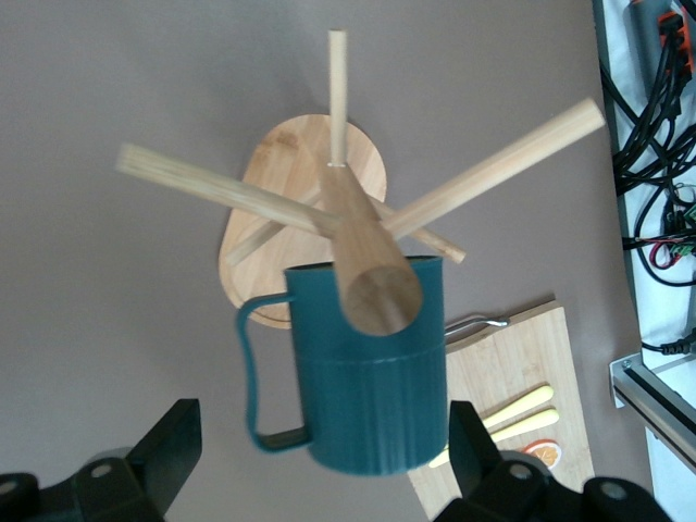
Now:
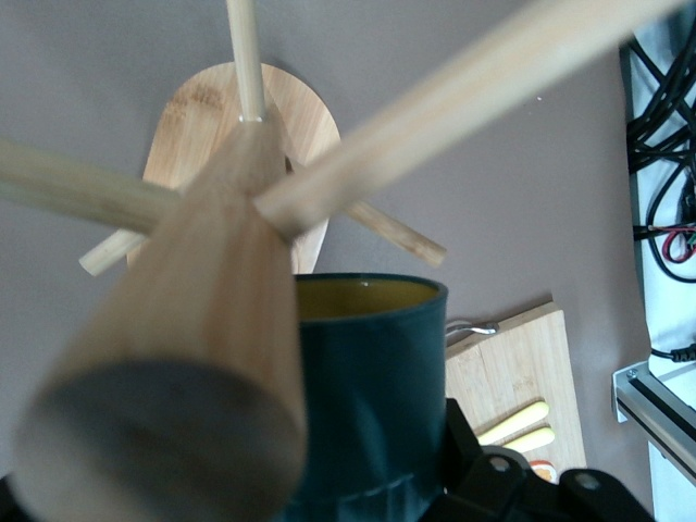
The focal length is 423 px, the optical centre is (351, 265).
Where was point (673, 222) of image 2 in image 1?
[657, 234]
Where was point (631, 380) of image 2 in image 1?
[625, 369]
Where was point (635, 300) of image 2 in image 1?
[627, 300]
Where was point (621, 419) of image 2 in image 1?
[619, 405]
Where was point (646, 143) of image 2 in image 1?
[630, 170]
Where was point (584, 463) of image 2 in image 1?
[587, 444]
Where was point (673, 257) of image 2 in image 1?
[659, 264]
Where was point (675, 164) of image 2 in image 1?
[656, 187]
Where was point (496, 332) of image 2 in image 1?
[507, 324]
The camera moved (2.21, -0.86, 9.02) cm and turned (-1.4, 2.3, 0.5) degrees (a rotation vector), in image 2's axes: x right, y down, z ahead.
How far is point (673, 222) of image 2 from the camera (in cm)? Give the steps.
In image 1: (657, 234)
Lens distortion: small
With the camera's turn undone = (657, 234) rotated by (1.4, -2.3, -0.5) degrees = (632, 222)
Disparity in x = 632 - 673 = -41 px
Pixels from centre = 632 - 351 = 281 px
Depth = (focal length × move right - pixels from centre × move ahead) / disparity = (423 × 2.21 - 281 × 9.02) / (-41) = (934.83 - 2534.62) / (-41) = -1599.79 / (-41) = 39.0 cm
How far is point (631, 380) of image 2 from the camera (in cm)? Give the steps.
In image 1: (625, 369)
Lens distortion: small
With the camera's turn undone = (625, 369) rotated by (1.4, -2.3, -0.5) degrees = (601, 353)
Disparity in x = 601 - 631 = -30 px
Pixels from centre = 601 - 351 = 250 px
Depth = (focal length × move right - pixels from centre × move ahead) / disparity = (423 × 2.21 - 250 × 9.02) / (-30) = (934.83 - 2255) / (-30) = -1320.17 / (-30) = 44.0 cm
